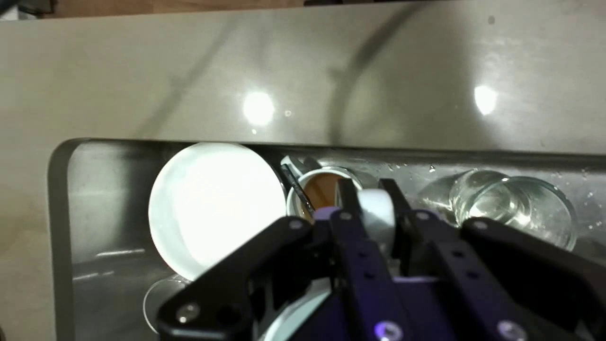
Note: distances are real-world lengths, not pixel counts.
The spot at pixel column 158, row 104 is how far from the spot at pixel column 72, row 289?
It comes to 19.9 cm.
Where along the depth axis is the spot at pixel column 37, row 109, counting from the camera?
I'd estimate 28.9 cm.
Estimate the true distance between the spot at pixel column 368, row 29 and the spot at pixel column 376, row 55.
roughly 1.8 cm
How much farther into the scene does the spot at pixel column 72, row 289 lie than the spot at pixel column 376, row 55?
Close to 9.0 cm.
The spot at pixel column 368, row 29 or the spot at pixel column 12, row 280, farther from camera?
The spot at pixel column 12, row 280 is further.
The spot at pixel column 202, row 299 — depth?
It's roughly 8.7 cm from the lens.
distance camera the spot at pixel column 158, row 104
Roughly 26.7 cm from the viewpoint.
